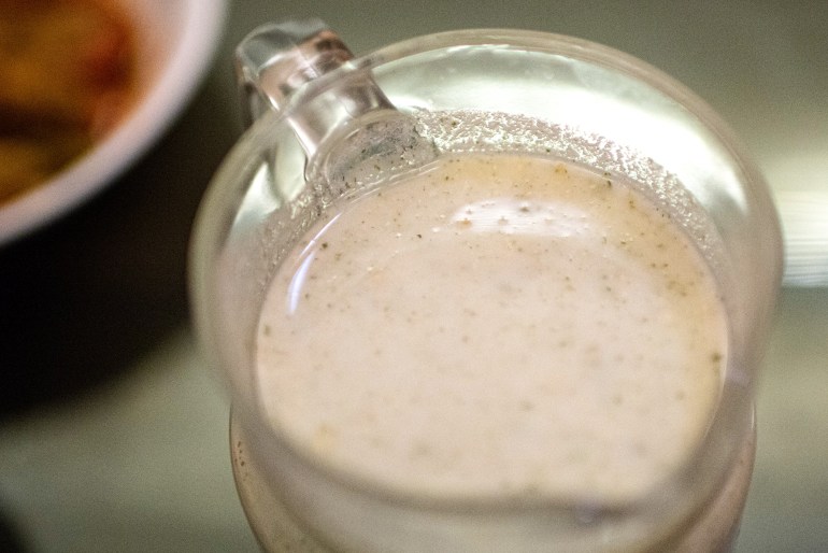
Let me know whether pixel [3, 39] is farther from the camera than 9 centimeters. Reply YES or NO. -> YES
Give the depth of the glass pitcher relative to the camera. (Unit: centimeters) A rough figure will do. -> 23
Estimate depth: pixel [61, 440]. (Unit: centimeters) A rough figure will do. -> 24
